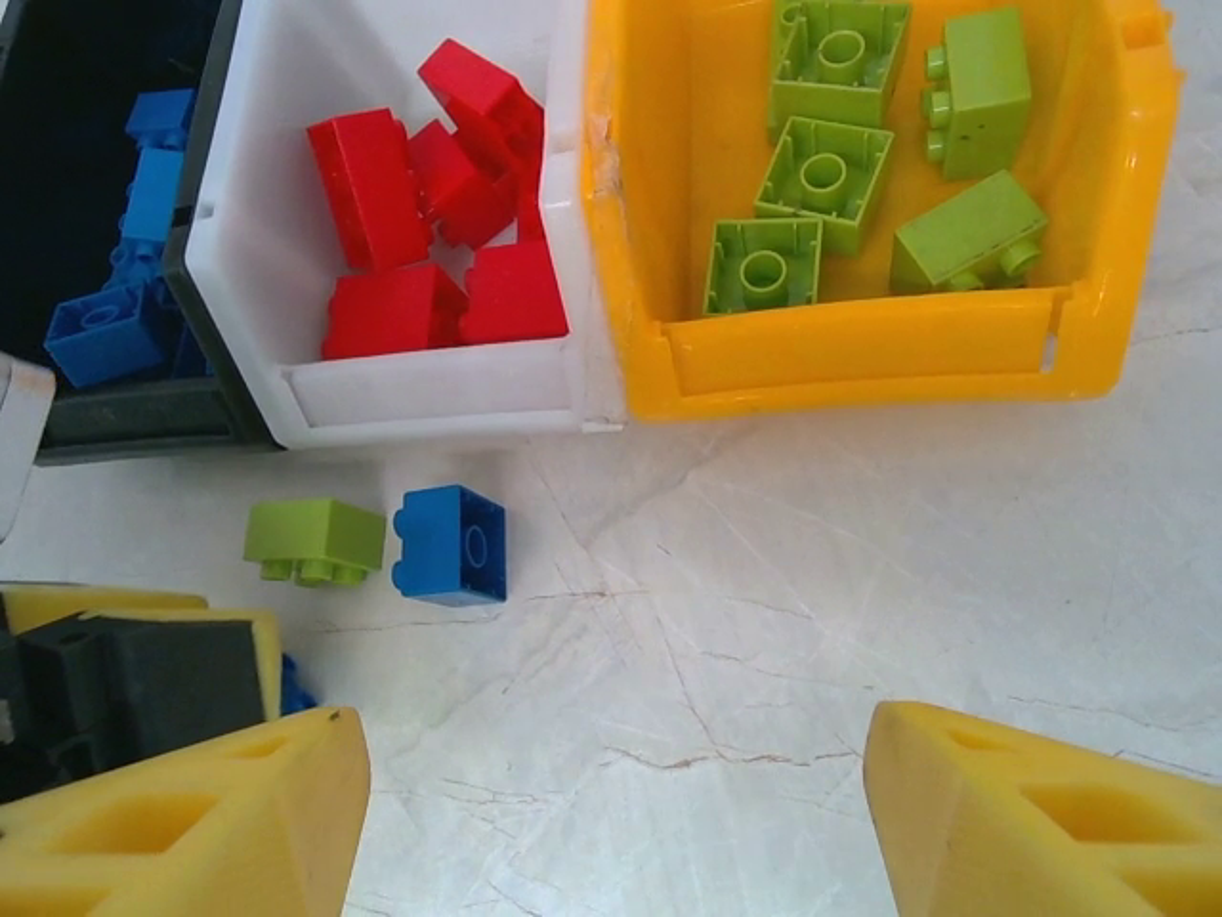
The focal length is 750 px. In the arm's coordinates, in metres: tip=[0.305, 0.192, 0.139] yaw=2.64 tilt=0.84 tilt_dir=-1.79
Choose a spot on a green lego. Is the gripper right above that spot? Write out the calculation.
Green lego: at (312, 543)
Where the gripper would land: (746, 731)
Offset right in the image ≈ -0.126 m
Offset up in the image ≈ 0.055 m
Image right, in the arm's axes = (cos(yaw), sin(yaw)) = (cos(2.64), sin(2.64)) = (-0.877, 0.481)
Image up, in the arm's axes = (-sin(yaw), cos(yaw)) = (-0.481, -0.877)
Move = offset right × image right + offset up × image up = -0.126 × (-0.877, 0.481) + 0.055 × (-0.481, -0.877) = (0.084, -0.109) m
Target = tip + move = (0.305, 0.192) + (0.084, -0.109) = (0.389, 0.083) m
Distance to move = √(0.084² + (-0.109)²) = 0.138 m
Lined up (within 0.02 m)? 0.138 ≥ 0.02, so no
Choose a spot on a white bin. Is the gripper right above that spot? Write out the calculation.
White bin: at (312, 62)
Where the gripper would land: (746, 731)
Offset right in the image ≈ -0.127 m
Offset up in the image ≈ 0.219 m
Image right, in the arm's axes = (cos(yaw), sin(yaw)) = (cos(2.64), sin(2.64)) = (-0.877, 0.481)
Image up, in the arm's axes = (-sin(yaw), cos(yaw)) = (-0.481, -0.877)
Move = offset right × image right + offset up × image up = -0.127 × (-0.877, 0.481) + 0.219 × (-0.481, -0.877) = (0.006, -0.253) m
Target = tip + move = (0.305, 0.192) + (0.006, -0.253) = (0.311, -0.061) m
Distance to move = √(0.006² + (-0.253)²) = 0.253 m
Lined up (within 0.02 m)? 0.253 ≥ 0.02, so no
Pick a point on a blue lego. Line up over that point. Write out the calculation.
Blue lego: at (451, 530)
Where the gripper would land: (746, 731)
Offset right in the image ≈ -0.077 m
Offset up in the image ≈ 0.056 m
Image right, in the arm's axes = (cos(yaw), sin(yaw)) = (cos(2.64), sin(2.64)) = (-0.877, 0.481)
Image up, in the arm's axes = (-sin(yaw), cos(yaw)) = (-0.481, -0.877)
Move = offset right × image right + offset up × image up = -0.077 × (-0.877, 0.481) + 0.056 × (-0.481, -0.877) = (0.041, -0.086) m
Target = tip + move = (0.305, 0.192) + (0.041, -0.086) = (0.346, 0.106) m
Distance to move = √(0.041² + (-0.086)²) = 0.095 m
Already lined up (within 0.02 m)? 0.095 ≥ 0.02, so no
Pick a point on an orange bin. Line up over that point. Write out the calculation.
Orange bin: at (676, 151)
Where the gripper would land: (746, 731)
Offset right in the image ≈ -0.006 m
Offset up in the image ≈ 0.176 m
Image right, in the arm's axes = (cos(yaw), sin(yaw)) = (cos(2.64), sin(2.64)) = (-0.877, 0.481)
Image up, in the arm's axes = (-sin(yaw), cos(yaw)) = (-0.481, -0.877)
Move = offset right × image right + offset up × image up = -0.006 × (-0.877, 0.481) + 0.176 × (-0.481, -0.877) = (-0.079, -0.157) m
Target = tip + move = (0.305, 0.192) + (-0.079, -0.157) = (0.226, 0.035) m
Distance to move = √((-0.079)² + (-0.157)²) = 0.176 m
Already lined up (within 0.02 m)? 0.176 ≥ 0.02, so no
